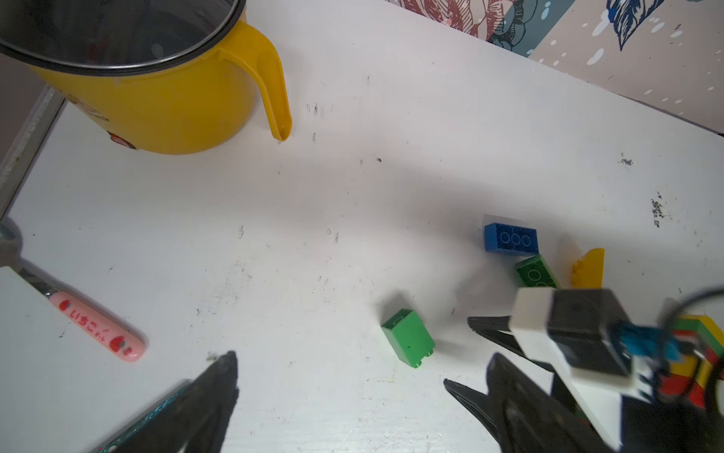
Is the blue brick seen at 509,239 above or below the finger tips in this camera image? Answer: Above
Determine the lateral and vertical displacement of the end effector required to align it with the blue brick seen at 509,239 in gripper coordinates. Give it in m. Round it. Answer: 0.19 m to the right and 0.07 m down
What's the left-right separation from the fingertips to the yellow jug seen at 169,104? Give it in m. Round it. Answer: 0.14 m to the left
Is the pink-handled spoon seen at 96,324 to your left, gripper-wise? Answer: Yes
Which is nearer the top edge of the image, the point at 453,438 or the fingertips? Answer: The fingertips
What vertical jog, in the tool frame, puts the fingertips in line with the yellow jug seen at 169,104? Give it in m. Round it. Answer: 0.08 m up
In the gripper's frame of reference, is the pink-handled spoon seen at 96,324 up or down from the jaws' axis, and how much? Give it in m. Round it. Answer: 0.07 m down
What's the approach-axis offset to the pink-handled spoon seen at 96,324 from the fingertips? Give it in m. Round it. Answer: 0.09 m
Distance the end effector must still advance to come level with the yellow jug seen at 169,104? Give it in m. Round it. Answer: 0.14 m
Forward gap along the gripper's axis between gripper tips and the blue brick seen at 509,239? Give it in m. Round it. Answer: 0.21 m
